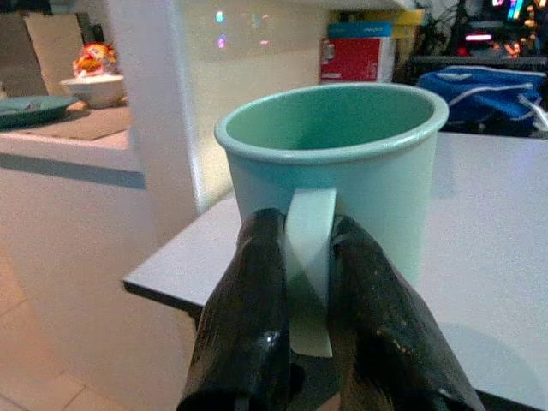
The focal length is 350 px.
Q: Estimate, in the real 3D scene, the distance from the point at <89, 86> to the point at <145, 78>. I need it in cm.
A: around 45.9 centimetres
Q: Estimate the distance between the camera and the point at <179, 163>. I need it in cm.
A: around 44.2 centimetres
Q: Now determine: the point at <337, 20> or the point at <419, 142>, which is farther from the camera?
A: the point at <337, 20>
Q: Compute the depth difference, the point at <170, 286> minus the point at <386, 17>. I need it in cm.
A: around -55.2 centimetres
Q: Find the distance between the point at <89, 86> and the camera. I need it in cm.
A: around 76.7 centimetres
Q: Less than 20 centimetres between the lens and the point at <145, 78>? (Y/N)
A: N
